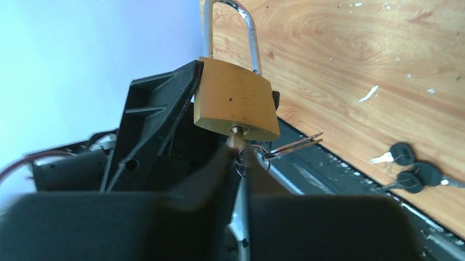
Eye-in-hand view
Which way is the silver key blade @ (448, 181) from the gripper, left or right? right
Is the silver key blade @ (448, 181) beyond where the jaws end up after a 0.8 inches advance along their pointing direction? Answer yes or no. yes
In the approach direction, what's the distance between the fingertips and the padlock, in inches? approximately 0.7 inches
